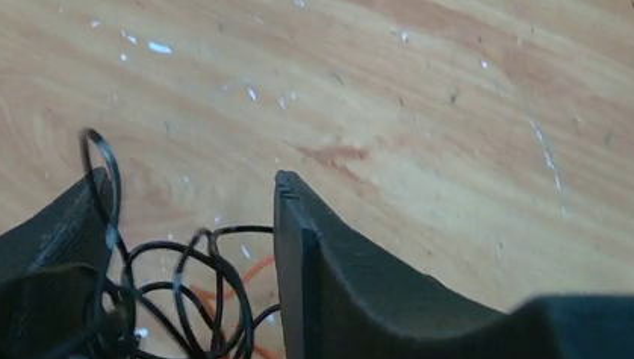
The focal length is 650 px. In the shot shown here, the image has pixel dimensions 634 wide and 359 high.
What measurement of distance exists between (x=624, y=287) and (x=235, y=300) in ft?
0.397

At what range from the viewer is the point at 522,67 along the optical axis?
9.37 inches

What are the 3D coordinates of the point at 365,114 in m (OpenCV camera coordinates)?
(0.016, -0.023, 0.228)

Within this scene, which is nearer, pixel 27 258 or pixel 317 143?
pixel 27 258

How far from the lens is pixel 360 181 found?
22.2cm

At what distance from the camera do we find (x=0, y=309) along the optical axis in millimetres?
76

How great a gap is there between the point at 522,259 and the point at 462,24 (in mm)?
84

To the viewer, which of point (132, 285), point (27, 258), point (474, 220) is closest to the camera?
point (27, 258)

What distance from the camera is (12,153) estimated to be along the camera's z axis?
0.698ft

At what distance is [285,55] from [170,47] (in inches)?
1.64

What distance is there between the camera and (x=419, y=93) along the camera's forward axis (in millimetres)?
232

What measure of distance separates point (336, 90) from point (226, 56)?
0.041 meters

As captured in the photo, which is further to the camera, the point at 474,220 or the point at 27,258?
the point at 474,220

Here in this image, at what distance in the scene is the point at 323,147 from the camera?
0.224 m

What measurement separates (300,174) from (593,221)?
95 millimetres

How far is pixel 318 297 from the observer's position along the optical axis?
0.102 metres

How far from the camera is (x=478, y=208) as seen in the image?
0.223 m

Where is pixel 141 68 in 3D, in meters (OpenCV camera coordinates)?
(-0.063, -0.039, 0.225)

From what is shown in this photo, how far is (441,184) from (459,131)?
0.020m

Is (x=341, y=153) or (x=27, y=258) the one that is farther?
(x=341, y=153)

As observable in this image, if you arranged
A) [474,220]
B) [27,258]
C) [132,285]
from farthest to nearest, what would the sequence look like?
[474,220]
[132,285]
[27,258]

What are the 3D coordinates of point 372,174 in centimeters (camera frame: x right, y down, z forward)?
(1.8, -0.2, 22.3)

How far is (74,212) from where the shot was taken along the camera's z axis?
0.372ft
